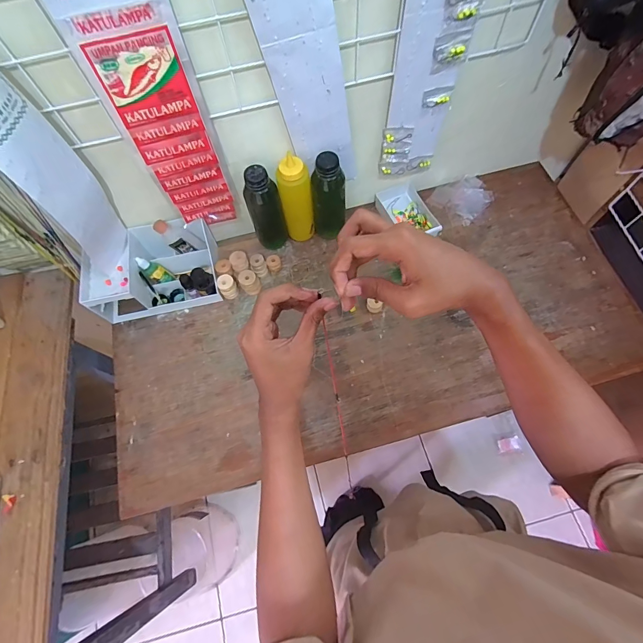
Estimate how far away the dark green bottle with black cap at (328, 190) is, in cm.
69.5
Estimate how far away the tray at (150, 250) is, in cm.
71.3
